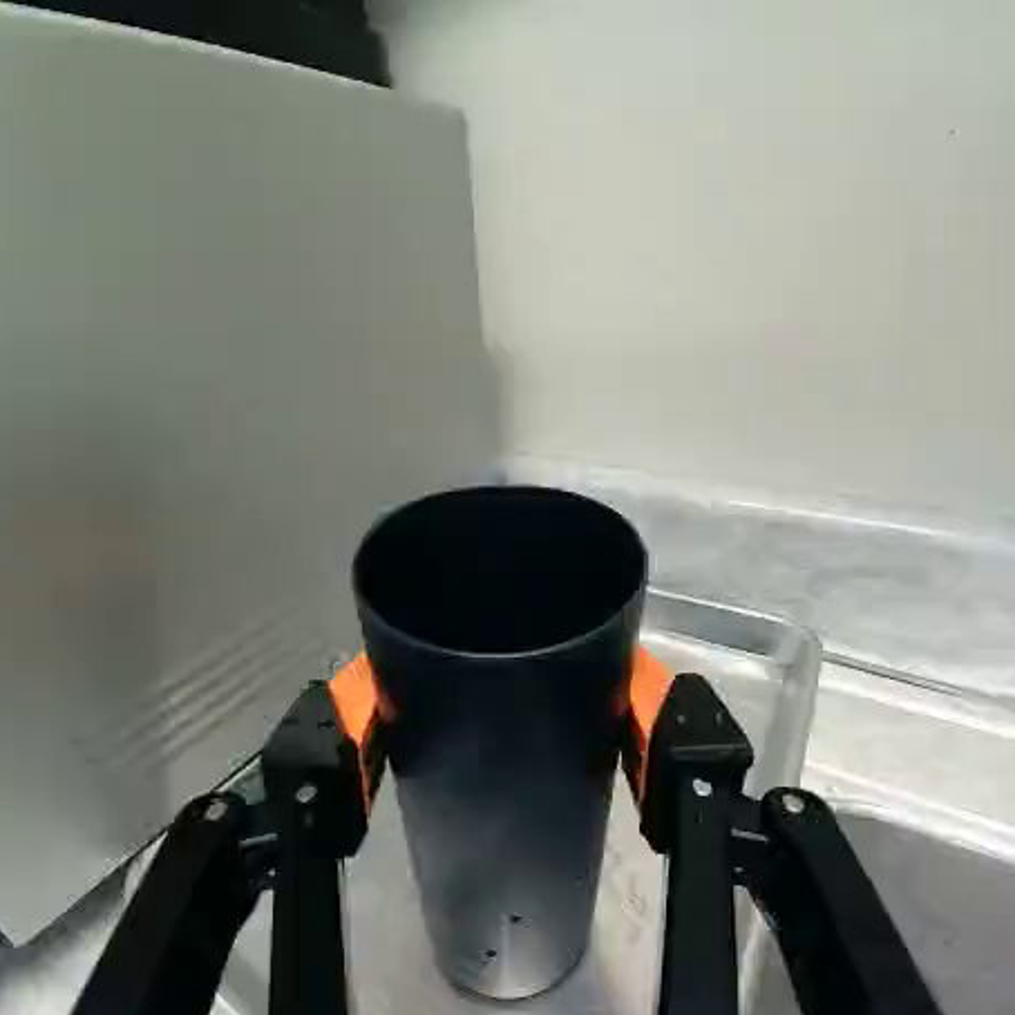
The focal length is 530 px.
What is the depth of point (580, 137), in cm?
33.6
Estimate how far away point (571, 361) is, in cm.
40.3
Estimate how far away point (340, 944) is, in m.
0.095
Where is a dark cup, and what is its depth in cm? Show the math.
Location: (501, 593)
Edges: (438, 963), (513, 488)
Size in the image = √((513 - 438)² + (963 - 488)²) = 481 px
Physical size ≈ 16.0 cm
Depth = focal length · physical size / size in the image = 530 · 16.0 / 481 = 17.6 cm
